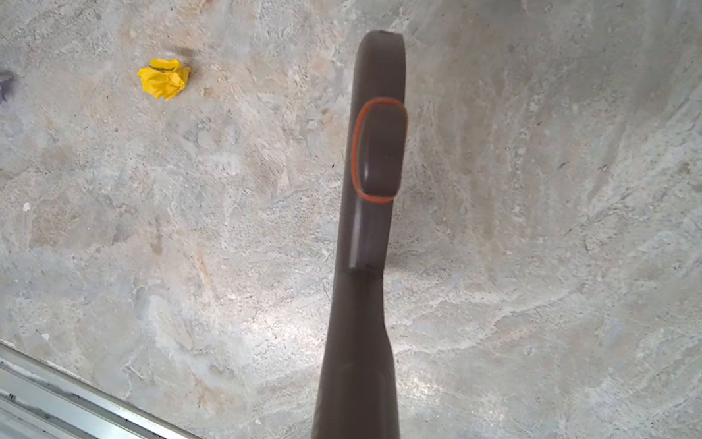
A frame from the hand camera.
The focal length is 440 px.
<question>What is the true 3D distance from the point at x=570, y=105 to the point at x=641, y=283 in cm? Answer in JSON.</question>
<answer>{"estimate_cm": 11.0}</answer>
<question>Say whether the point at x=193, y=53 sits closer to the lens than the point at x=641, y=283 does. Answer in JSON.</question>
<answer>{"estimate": false}</answer>
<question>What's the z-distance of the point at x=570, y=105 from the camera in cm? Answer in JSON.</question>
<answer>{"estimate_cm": 28.0}</answer>
